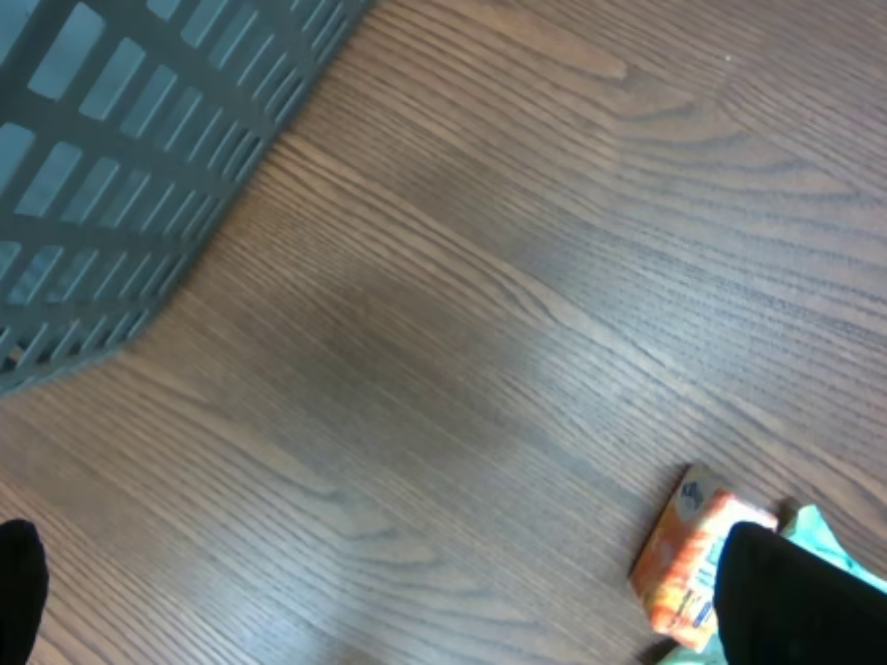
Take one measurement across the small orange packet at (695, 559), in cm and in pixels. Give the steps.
Physical size ≈ 7.4 cm
Edges: (655, 631), (733, 495)
Size in the image = √((733 − 655)² + (631 − 495)²) = 157 px
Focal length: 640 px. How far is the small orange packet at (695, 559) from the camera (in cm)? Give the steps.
Distance from the camera = focal length × physical size / size in the image = 640 × 7.4 / 157 = 30.2 cm
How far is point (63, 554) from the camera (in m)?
0.408
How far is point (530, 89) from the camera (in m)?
0.348
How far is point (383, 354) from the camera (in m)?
0.367
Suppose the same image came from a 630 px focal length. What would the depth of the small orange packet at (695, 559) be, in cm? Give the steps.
Distance from the camera = focal length × physical size / size in the image = 630 × 7.4 / 157 = 29.7 cm
